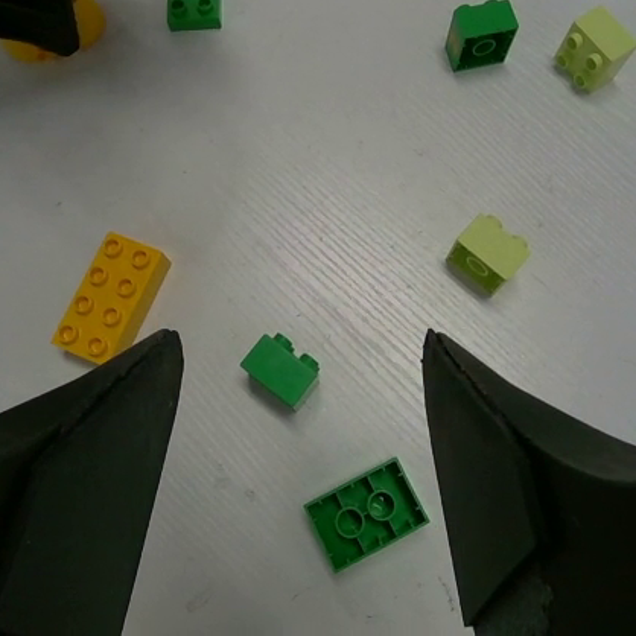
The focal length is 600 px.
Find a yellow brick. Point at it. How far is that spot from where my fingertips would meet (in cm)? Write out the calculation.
Where the fingertips would meet: at (300, 346), depth ≈ 14.9 cm
Yellow brick: at (114, 297), depth ≈ 29.8 cm
Ahead = object depth - fingertip depth = 29.8 - 14.9 = 14.9 cm
Right of the fingertips ≈ -9.9 cm
Down from the fingertips ≈ -0.8 cm
Straight-line distance = √(ahead² + right² + down²) = √(14.9² + (-9.9)² + (-0.8)²) = 17.9 cm
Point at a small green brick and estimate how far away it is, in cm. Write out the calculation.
Location: (483, 28)
Edges: (447, 40), (518, 28)
Size in pixels = √((518 - 447)² + (40 - 28)²) = 72 px
Real size ≈ 3.9 cm
Distance from the camera = focal length · real size / size in pixels = 600 · 3.9 / 72 = 32.5 cm
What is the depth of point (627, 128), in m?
0.34
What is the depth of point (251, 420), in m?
0.30
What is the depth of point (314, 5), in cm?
36.5
